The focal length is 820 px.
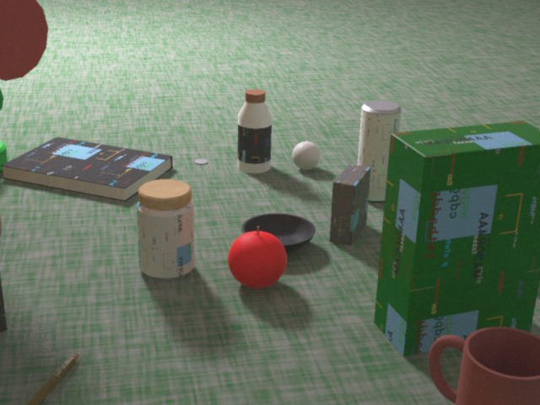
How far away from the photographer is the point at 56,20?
220.7cm

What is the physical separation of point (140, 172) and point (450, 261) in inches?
21.22

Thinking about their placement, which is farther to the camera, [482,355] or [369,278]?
[369,278]

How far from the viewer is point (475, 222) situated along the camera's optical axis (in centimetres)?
75.3

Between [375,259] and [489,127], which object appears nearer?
[489,127]

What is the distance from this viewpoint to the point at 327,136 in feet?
4.540

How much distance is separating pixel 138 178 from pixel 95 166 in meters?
0.079

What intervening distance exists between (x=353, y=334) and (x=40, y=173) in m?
0.551

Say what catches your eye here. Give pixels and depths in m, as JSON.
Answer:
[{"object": "can", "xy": [377, 143], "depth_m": 1.090}, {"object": "ball", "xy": [305, 155], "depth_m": 1.211}, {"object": "bottle", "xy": [254, 133], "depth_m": 1.194}, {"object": "book", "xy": [88, 168], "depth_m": 1.167}]

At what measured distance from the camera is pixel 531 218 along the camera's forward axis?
2.540ft

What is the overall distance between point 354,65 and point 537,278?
110.2cm

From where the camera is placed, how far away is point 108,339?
804 mm

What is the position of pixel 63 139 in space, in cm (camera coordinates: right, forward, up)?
(-32.3, 127.6, 9.8)

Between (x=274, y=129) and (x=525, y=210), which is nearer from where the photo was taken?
(x=525, y=210)

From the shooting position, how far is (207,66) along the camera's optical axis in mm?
1798

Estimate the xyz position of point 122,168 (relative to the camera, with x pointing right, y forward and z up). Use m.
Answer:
(-0.211, 1.170, 0.049)

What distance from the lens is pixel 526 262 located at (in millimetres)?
794

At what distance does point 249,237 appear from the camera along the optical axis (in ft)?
2.909
